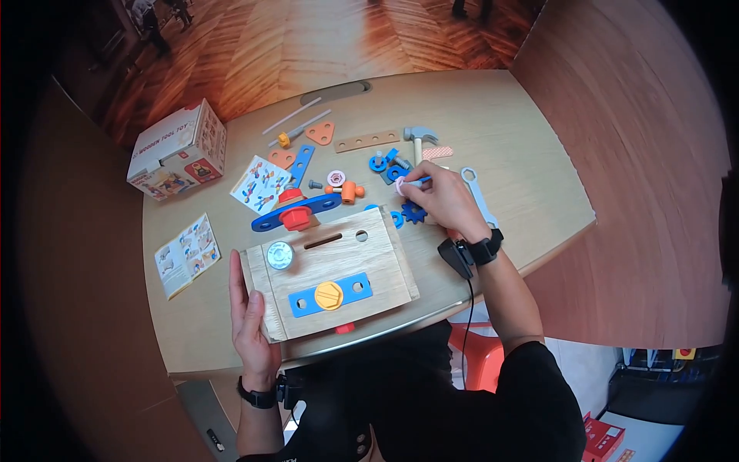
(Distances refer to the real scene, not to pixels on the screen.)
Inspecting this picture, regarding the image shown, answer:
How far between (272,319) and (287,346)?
0.455 feet

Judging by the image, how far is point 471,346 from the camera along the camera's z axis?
0.784 metres

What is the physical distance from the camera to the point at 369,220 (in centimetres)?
29.7

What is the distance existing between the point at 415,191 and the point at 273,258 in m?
0.225

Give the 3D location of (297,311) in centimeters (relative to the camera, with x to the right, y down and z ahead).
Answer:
(-9.5, 9.4, 25.9)

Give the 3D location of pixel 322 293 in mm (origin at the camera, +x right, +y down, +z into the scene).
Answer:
(-61, 69, 256)

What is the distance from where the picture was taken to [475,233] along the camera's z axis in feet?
1.019

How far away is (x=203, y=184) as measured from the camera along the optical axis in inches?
16.41

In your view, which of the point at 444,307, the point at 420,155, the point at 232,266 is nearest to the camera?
the point at 232,266

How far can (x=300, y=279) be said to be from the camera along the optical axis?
10.78 inches

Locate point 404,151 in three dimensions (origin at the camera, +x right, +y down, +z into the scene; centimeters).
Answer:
(5.6, -16.5, 46.6)

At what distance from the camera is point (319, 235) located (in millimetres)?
287

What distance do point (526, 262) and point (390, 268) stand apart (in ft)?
1.099

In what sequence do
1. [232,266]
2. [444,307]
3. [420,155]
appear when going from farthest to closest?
[420,155] > [444,307] > [232,266]

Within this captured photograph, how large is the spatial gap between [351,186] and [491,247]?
260 mm

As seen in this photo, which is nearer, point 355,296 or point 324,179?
point 355,296

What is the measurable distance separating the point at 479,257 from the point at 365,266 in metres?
0.169

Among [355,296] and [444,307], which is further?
[444,307]

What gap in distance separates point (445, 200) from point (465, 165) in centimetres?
19.6

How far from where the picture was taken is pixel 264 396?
0.803 feet

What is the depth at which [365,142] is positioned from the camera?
0.462 meters

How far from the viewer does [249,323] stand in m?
0.233
